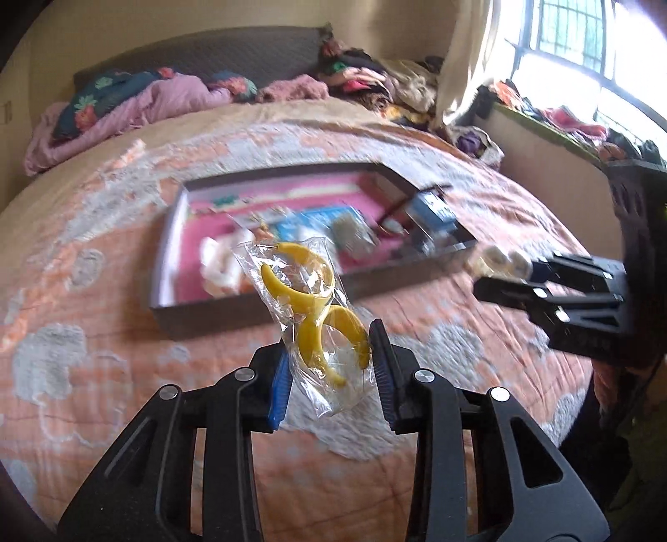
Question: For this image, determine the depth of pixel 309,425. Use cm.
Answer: 14.1 cm.

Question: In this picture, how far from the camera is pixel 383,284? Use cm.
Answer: 21.5 cm.

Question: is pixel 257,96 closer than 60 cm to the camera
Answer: No.

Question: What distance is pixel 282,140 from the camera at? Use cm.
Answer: 56.8 cm.

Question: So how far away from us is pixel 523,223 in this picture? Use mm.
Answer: 366 mm.

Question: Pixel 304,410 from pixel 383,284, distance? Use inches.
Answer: 4.7 in.

